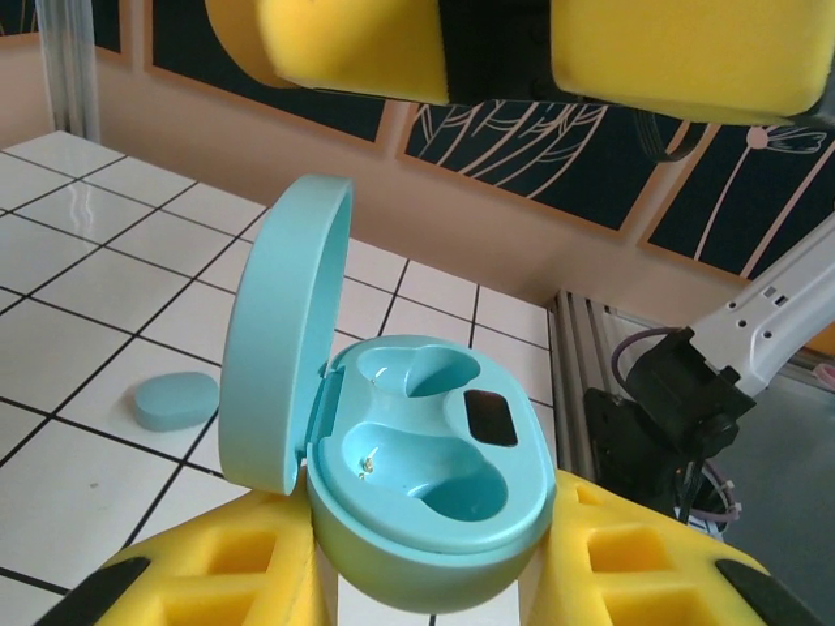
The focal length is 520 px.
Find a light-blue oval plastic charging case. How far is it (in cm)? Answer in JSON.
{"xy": [419, 437], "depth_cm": 8.3}
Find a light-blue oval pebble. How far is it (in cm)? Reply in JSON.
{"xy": [178, 401], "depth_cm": 38.8}
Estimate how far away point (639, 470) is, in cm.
46.6
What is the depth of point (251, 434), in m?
0.07
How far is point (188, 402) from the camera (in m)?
0.39
